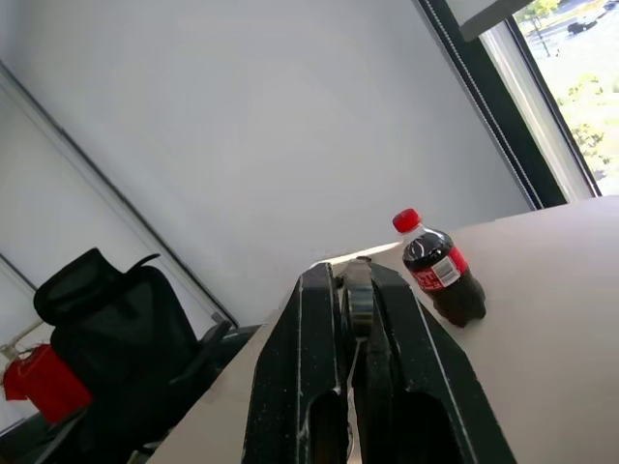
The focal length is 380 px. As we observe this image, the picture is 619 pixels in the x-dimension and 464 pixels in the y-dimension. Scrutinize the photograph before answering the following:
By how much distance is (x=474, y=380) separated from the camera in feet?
0.200

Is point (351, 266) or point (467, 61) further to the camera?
point (467, 61)

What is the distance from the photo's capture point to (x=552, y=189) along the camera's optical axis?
0.707 metres

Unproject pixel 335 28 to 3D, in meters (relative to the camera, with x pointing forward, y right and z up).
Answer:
(0.818, 0.065, 0.441)

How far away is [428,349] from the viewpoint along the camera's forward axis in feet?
0.211

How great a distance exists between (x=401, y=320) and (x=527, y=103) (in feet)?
2.510

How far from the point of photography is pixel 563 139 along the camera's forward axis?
28.30 inches

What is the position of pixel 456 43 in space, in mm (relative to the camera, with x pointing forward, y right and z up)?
(696, 279, 350)

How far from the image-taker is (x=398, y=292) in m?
0.078

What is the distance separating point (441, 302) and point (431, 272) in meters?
0.043

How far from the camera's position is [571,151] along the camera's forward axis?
72.4cm

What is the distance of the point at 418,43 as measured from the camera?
0.756m

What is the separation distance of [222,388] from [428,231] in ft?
1.669

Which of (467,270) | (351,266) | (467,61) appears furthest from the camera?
(467,61)

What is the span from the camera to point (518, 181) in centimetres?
73.0

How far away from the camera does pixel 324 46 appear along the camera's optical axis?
84.7cm

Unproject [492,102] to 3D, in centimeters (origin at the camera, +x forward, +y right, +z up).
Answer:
(68.3, 33.7, 23.5)

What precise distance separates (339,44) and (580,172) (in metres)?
0.550

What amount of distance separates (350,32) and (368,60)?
0.230 feet

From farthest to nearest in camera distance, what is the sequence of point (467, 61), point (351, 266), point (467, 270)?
point (467, 61) > point (467, 270) > point (351, 266)

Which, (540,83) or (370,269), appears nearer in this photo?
(370,269)

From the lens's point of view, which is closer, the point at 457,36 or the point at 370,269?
the point at 370,269
